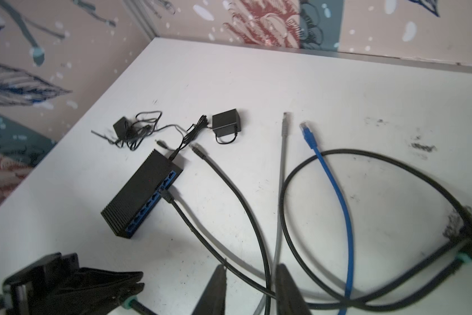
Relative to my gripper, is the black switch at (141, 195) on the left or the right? Left.
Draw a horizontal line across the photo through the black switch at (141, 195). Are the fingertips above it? No.
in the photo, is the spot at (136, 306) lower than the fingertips Yes.
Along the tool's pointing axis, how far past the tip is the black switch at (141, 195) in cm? About 20.9 cm.
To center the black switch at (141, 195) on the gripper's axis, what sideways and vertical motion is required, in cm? 18.4 cm to the left, then 10.2 cm down.
